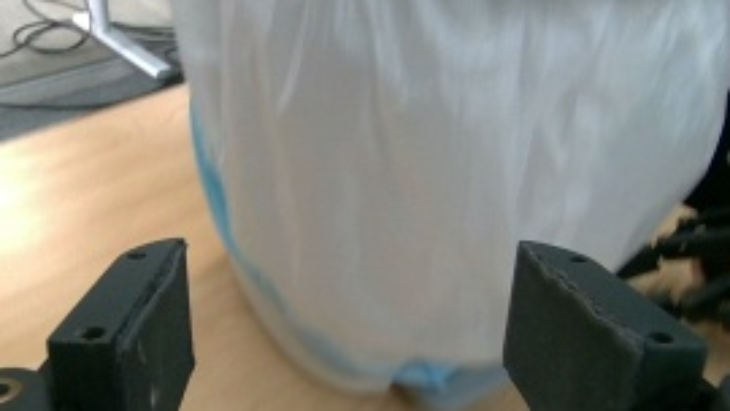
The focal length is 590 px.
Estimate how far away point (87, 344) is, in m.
0.074
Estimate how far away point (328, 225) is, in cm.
23.7
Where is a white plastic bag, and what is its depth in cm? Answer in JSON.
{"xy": [442, 158], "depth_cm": 19.7}
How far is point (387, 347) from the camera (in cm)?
27.4
